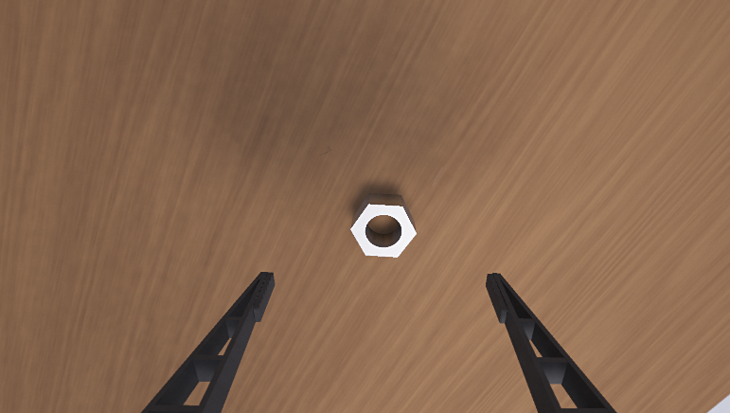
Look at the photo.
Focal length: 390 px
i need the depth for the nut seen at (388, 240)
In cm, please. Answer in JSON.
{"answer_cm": 23.1}

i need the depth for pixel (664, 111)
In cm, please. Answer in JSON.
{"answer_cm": 20.3}

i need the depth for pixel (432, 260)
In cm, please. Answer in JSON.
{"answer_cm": 24.6}

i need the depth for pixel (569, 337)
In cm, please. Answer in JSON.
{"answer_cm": 26.5}

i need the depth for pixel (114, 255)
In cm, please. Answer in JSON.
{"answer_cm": 25.4}

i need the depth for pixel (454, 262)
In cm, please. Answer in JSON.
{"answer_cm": 24.6}

